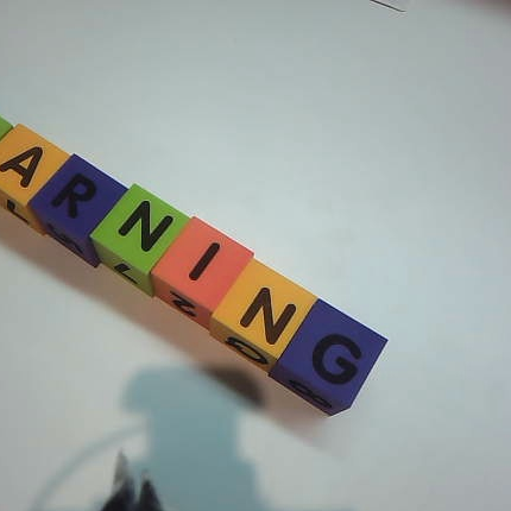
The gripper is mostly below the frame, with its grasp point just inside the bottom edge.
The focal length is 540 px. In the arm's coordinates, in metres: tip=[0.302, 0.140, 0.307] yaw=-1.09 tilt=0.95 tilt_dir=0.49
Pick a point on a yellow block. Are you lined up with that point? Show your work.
Yellow block: at (265, 308)
Spot straight below the gripper: (180, 506)
Error right in the picture ≈ 0.053 m
Error up in the picture ≈ 0.119 m
Picture right, in the arm's axes = (cos(yaw), sin(yaw)) = (cos(-1.09), sin(-1.09)) = (0.462, -0.887)
Picture up, in the arm's axes = (-sin(yaw), cos(yaw)) = (0.887, 0.462)
Move = error right × picture right + error up × picture up = 0.053 × (0.462, -0.887) + 0.119 × (0.887, 0.462) = (0.130, 0.008) m
Goal = tip + move = (0.302, 0.140) + (0.130, 0.008) = (0.432, 0.148) m
Length of the move = √(0.130² + 0.008²) = 0.130 m
Lined up (within 0.02 m)? 0.130 ≥ 0.02, so no
